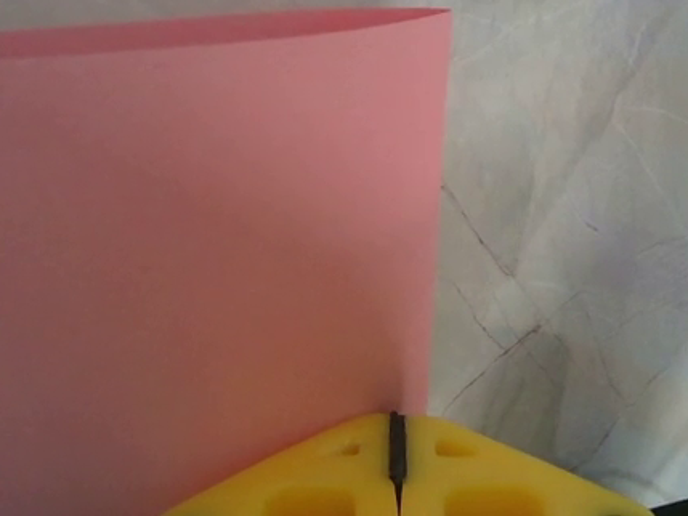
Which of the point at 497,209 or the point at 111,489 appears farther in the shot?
the point at 497,209

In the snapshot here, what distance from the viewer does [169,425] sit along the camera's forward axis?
72 millimetres

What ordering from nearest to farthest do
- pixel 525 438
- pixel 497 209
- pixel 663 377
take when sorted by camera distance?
1. pixel 497 209
2. pixel 525 438
3. pixel 663 377

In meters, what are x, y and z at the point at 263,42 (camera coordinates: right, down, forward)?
(-0.008, -0.023, 0.066)

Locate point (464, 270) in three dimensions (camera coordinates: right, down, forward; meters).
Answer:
(0.020, 0.002, 0.101)

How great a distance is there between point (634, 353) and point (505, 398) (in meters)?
0.053

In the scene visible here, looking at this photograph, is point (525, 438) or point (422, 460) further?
point (525, 438)

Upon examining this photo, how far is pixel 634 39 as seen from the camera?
0.115 metres

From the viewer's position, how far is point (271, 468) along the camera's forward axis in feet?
0.248

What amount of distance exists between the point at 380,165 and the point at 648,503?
0.167 metres

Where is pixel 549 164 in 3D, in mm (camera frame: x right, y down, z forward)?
(36, -17, 108)

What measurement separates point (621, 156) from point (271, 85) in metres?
0.086

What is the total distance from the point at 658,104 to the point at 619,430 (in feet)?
0.275

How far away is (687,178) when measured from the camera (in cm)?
14.7

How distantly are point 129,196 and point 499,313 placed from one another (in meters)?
0.071

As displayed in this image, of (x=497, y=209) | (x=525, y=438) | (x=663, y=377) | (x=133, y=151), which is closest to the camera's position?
(x=133, y=151)

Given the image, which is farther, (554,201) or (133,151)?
(554,201)

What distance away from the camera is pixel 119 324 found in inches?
2.58

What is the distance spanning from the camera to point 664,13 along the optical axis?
0.392 ft

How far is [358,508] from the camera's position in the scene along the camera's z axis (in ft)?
0.221

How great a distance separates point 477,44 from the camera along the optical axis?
89mm

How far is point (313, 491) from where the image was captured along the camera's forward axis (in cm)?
7.2
